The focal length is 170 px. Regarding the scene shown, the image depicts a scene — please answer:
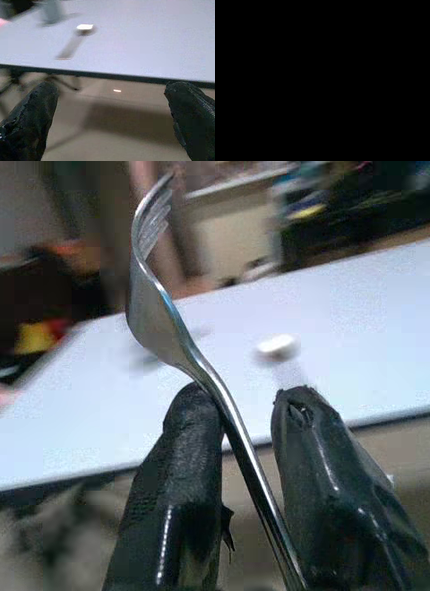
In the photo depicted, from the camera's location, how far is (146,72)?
0.953ft

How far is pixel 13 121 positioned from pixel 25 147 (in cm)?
1.1

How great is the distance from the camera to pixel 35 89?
8.1 centimetres

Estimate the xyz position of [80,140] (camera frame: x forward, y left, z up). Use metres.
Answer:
(0.910, 0.149, -0.322)

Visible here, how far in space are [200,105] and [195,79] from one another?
0.711ft

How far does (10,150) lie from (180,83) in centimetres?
8.4

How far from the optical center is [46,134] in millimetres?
74

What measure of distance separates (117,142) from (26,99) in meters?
0.86

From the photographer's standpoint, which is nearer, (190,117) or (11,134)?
(11,134)

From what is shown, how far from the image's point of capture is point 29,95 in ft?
0.24

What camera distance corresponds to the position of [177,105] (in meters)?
0.09

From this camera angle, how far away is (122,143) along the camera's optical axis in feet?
2.83

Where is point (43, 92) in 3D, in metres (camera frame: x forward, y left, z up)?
(0.082, 0.032, -0.006)

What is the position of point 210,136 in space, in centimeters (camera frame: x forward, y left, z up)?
(6.8, -4.0, -2.2)

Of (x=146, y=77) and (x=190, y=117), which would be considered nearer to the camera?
(x=190, y=117)

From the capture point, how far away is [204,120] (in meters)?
0.07

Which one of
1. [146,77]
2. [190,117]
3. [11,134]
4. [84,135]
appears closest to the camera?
[11,134]

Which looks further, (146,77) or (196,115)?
(146,77)

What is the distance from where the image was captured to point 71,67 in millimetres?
343

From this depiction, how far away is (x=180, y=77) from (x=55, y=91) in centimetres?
23.2

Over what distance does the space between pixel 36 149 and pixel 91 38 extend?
391 mm

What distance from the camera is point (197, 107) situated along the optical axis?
7.6 centimetres

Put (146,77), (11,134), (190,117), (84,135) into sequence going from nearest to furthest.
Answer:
(11,134) < (190,117) < (146,77) < (84,135)
